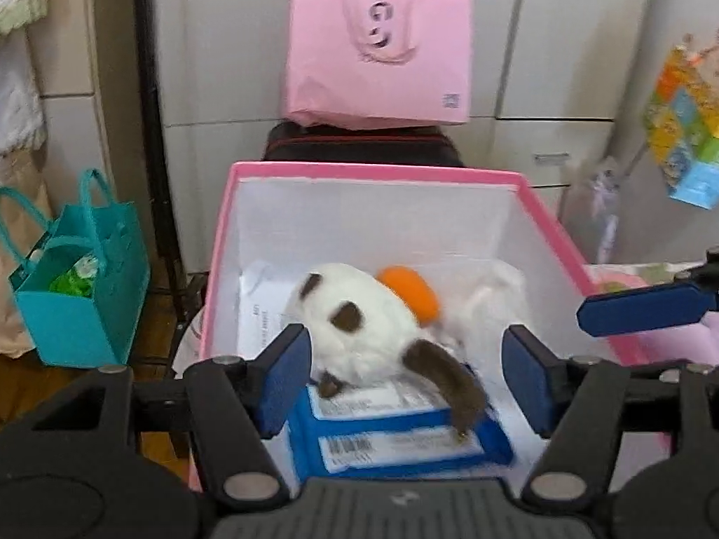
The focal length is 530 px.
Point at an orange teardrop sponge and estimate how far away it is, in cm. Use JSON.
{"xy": [428, 304], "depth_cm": 35.2}
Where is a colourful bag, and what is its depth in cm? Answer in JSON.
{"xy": [381, 50], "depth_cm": 84.0}
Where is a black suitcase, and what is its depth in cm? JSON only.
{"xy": [424, 146], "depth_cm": 90.9}
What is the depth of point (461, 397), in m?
0.284
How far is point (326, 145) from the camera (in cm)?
87.3
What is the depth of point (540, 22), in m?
1.005
